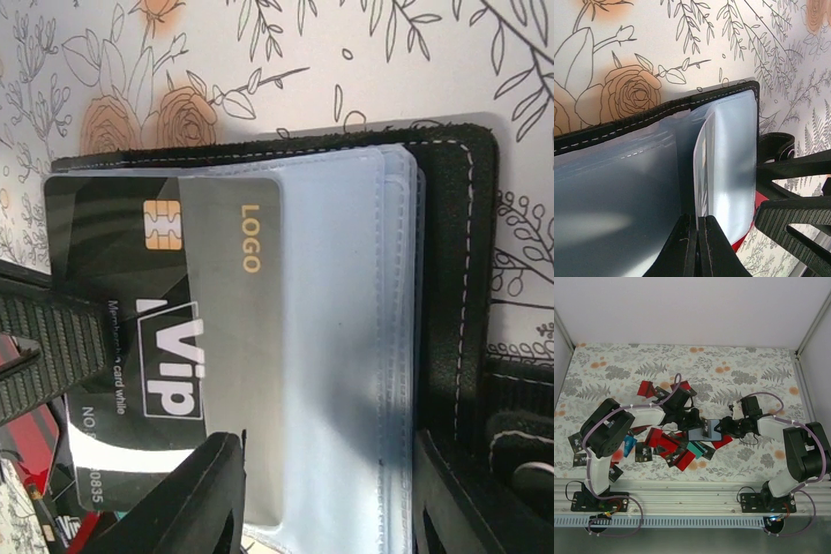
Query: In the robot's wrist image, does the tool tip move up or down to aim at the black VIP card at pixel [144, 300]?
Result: Up.
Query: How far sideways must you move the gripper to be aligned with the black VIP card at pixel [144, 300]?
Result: 0.045 m to the left.
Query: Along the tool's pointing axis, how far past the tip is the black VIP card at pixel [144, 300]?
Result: About 0.030 m.
